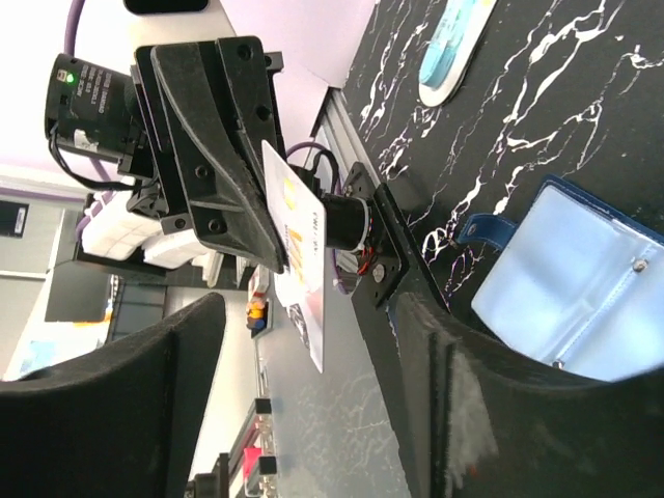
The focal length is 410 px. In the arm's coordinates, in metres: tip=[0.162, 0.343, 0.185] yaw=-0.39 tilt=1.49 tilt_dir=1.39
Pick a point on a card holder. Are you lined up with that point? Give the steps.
Card holder: at (571, 295)
Where the gripper would land if lowered straight down: (320, 300)
Offset right in the picture ≈ -0.008 m, after correcting for the viewing angle (in raw pixels, the point is right of the landing spot)
Offset up in the picture ≈ 0.027 m
Picture right, in the arm's axes = (cos(yaw), sin(yaw)) = (cos(-0.39), sin(-0.39)) = (0.925, -0.380)
Picture up, in the arm's axes = (-sin(yaw), cos(yaw)) = (0.380, 0.925)
Move = offset right × picture right + offset up × picture up = -0.008 × (0.925, -0.380) + 0.027 × (0.380, 0.925) = (0.003, 0.028) m
Goal = tip + move = (0.162, 0.343) + (0.003, 0.028) = (0.165, 0.371) m
Length of the move = √(0.003² + 0.028²) = 0.028 m
Lined up (within 0.02 m)? 0.028 ≥ 0.02, so no
